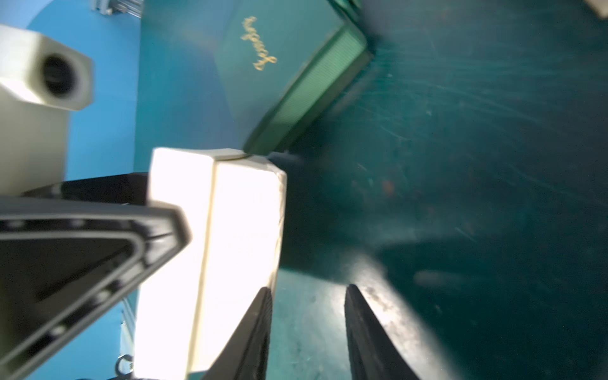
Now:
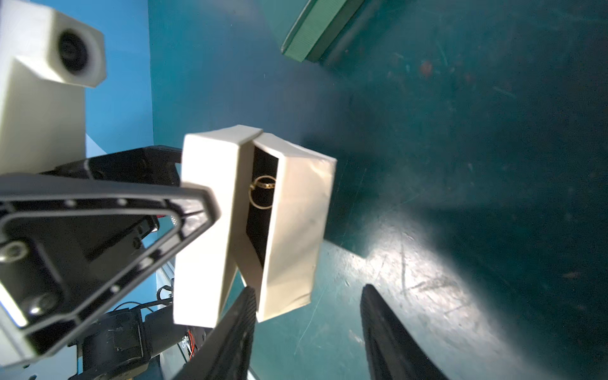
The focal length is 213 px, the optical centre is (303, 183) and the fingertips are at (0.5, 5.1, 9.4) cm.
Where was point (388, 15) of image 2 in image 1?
[351, 124]
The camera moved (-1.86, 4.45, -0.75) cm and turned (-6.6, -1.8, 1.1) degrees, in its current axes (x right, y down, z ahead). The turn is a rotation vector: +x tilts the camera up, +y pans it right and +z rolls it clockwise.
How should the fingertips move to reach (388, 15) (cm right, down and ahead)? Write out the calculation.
In image 1: (351, 124)
Lens distortion: small, but non-square pixels can throw off triangulation
Depth ≈ 12.2 cm
Right of the camera ≈ 4.9 cm
Down from the camera ≈ -8.9 cm
Offset = (right, down, depth) - fingertips = (4.9, -8.9, 12.2) - (0.5, 5.1, 9.4) = (4.4, -14.0, 2.8) cm
Between the fingers? no
